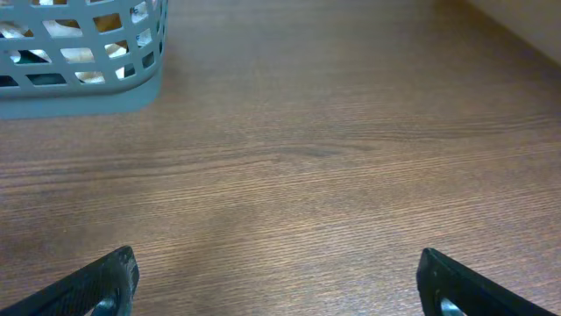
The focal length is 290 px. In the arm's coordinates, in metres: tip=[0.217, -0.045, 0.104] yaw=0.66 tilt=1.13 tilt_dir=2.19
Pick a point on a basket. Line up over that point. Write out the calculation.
Basket: pixel (86, 80)
Spot straight below the gripper: below the image
Error right in the image: about -0.168 m
Error up in the image: about 0.180 m
Image right, in the arm's axes = (cos(yaw), sin(yaw)) = (cos(0.66), sin(0.66)) = (0.790, 0.613)
Image up, in the arm's axes = (-sin(yaw), cos(yaw)) = (-0.613, 0.790)
Move = error right * image right + error up * image up = -0.168 * (0.790, 0.613) + 0.180 * (-0.613, 0.790) = (-0.243, 0.039) m
Target = tip + move = (0.217, -0.045) + (-0.243, 0.039) = (-0.026, -0.006) m
Distance to move = sqrt((-0.243)^2 + 0.039^2) = 0.246 m
Lined up already (within 0.02 m)? 0.246 >= 0.02, so no
